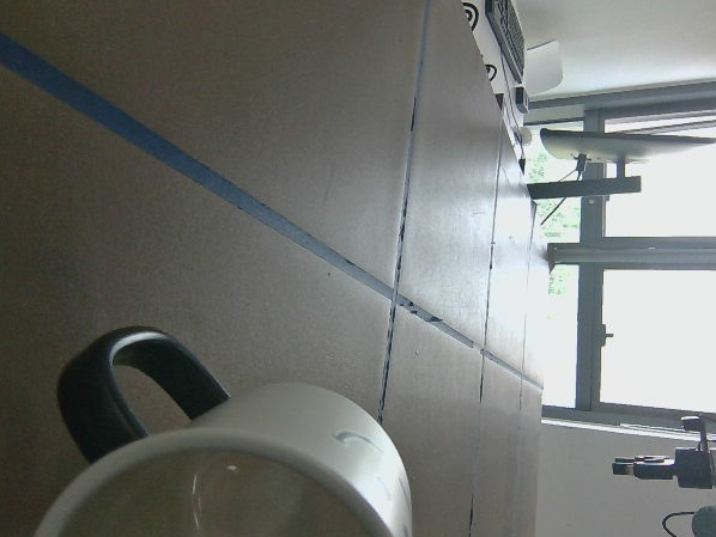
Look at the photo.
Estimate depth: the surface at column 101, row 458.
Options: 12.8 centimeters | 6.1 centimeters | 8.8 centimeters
12.8 centimeters
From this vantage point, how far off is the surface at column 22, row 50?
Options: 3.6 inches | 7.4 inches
7.4 inches
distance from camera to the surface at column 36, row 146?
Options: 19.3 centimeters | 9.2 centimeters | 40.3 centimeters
19.3 centimeters
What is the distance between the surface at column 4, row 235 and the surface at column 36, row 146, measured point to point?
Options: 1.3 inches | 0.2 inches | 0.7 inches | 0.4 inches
1.3 inches
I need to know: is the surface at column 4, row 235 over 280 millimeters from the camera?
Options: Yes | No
No
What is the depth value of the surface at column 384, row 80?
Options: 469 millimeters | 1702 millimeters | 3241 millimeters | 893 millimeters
469 millimeters
